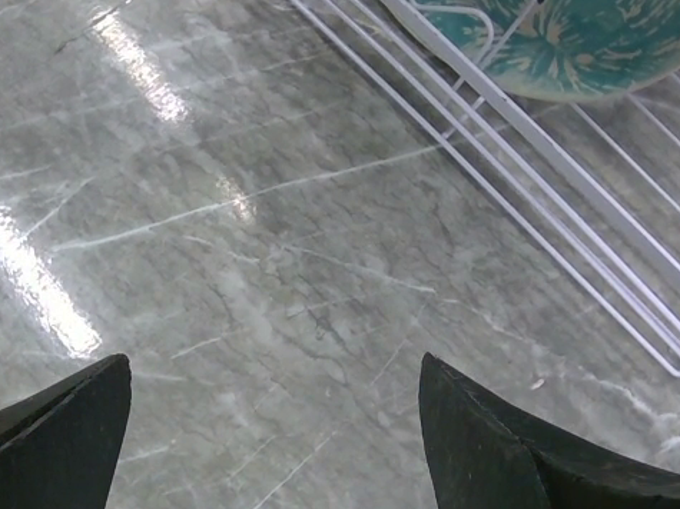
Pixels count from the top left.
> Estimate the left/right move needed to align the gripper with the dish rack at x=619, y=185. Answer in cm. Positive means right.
20.8
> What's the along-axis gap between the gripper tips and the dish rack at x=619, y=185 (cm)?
19.8
